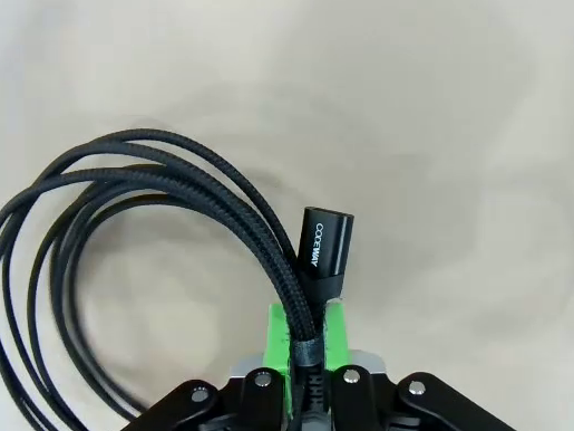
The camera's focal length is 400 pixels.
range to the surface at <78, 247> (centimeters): 17.4
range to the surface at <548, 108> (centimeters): 16.3
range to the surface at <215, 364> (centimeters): 18.7
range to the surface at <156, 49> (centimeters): 16.0
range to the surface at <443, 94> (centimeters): 16.3
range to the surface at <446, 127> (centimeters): 16.6
